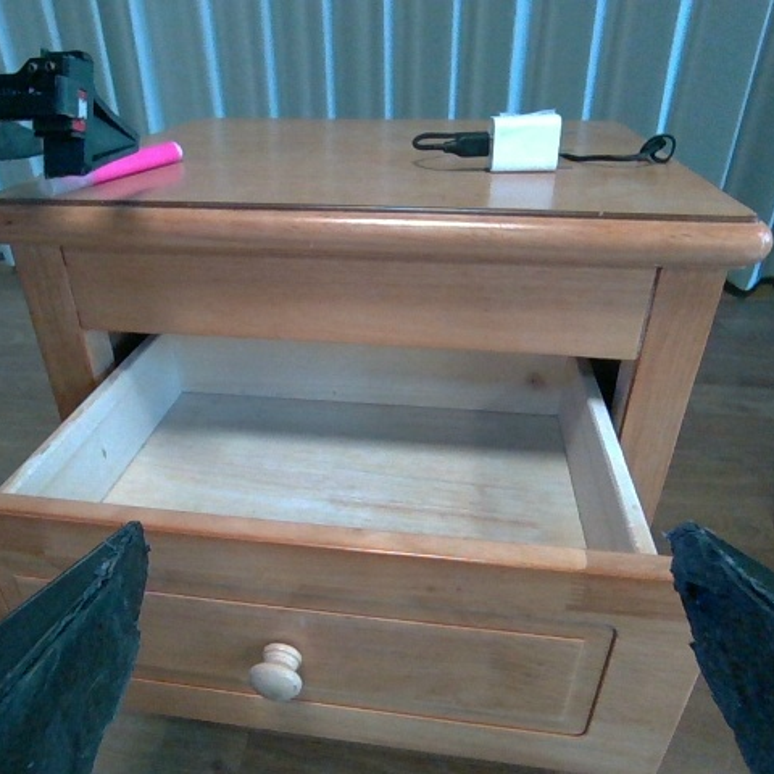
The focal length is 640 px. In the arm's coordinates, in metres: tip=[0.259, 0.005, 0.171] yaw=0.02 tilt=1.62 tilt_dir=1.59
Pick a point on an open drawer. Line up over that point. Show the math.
Open drawer: at (394, 631)
Where the gripper would land: below the image
Gap right in the image ≈ 0.009 m
Gap up in the image ≈ 0.130 m
Image right, in the arm's axes = (cos(yaw), sin(yaw)) = (cos(0.02), sin(0.02)) = (1.000, 0.020)
Image up, in the arm's axes = (-sin(yaw), cos(yaw)) = (-0.020, 1.000)
Move = gap right × image right + gap up × image up = 0.009 × (1.000, 0.020) + 0.130 × (-0.020, 1.000) = (0.006, 0.130) m
New position = tip + move = (0.259, 0.005) + (0.006, 0.130) = (0.265, 0.135) m
Distance to move = √(0.006² + 0.130²) = 0.130 m
Lined up to begin with (within 0.02 m)? 0.130 ≥ 0.02, so no
